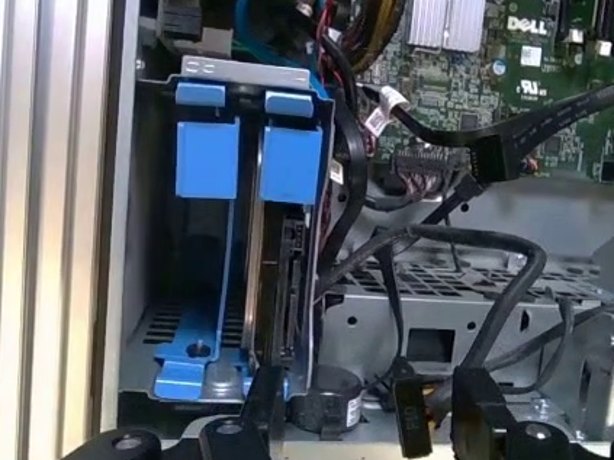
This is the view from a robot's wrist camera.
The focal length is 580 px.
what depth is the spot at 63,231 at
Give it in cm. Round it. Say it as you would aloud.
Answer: Thirty-five centimetres
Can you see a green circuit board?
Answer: Yes
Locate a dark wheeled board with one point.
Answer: Not in the image
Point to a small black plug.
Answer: 411,411
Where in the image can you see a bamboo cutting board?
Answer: Not in view
